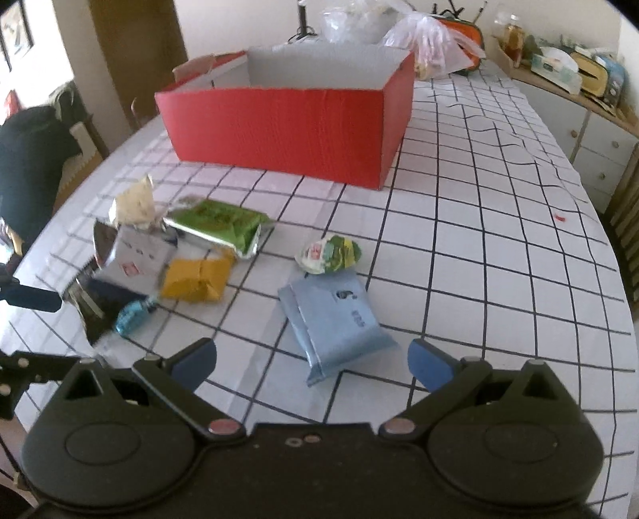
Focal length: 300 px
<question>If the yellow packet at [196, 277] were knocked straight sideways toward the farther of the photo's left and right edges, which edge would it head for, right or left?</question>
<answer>Right.</answer>
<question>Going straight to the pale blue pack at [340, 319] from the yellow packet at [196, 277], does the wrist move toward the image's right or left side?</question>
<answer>Right.</answer>
